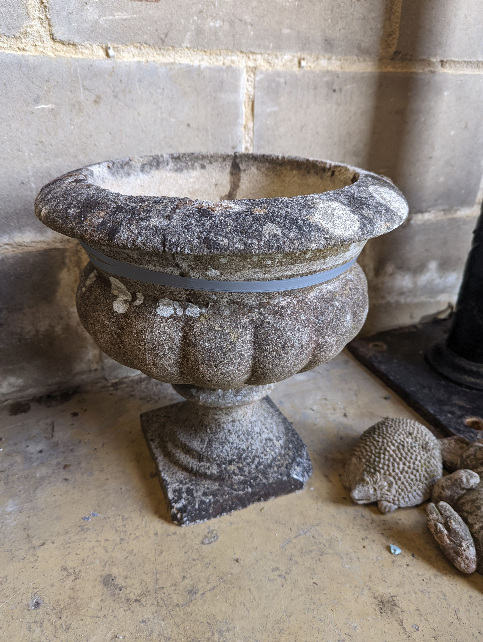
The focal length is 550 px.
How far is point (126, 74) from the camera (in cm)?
78.5
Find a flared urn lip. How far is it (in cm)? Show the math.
Pixel: (220, 216)
Opposite edges: (35, 206), (407, 208)
Apparent size = sqrt((407 - 35)^2 + (208 - 206)^2) = 372 px
True size ≈ 35.3 cm
Depth = focal length * true size / apparent size = 550 * 35.3 / 372 = 52.2 cm
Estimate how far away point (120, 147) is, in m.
0.824
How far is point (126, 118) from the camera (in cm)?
81.0
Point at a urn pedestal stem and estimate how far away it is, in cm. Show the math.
Pixel: (223, 450)
Opposite edges: (151, 450), (306, 452)
Apparent size = sqrt((306 - 151)^2 + (452 - 450)^2) = 155 px
True size ≈ 21.4 cm
Depth = focal length * true size / apparent size = 550 * 21.4 / 155 = 75.9 cm
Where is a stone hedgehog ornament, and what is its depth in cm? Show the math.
Pixel: (393, 465)
Opposite edges: (351, 492), (437, 439)
Apparent size = sqrt((437 - 351)^2 + (492 - 439)^2) = 101 px
True size ≈ 13.5 cm
Depth = focal length * true size / apparent size = 550 * 13.5 / 101 = 73.5 cm
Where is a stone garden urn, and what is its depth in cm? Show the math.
Pixel: (222, 300)
Opposite edges: (217, 156), (230, 510)
Apparent size = sqrt((230 - 217)^2 + (510 - 156)^2) = 354 px
True size ≈ 37.5 cm
Depth = focal length * true size / apparent size = 550 * 37.5 / 354 = 58.3 cm
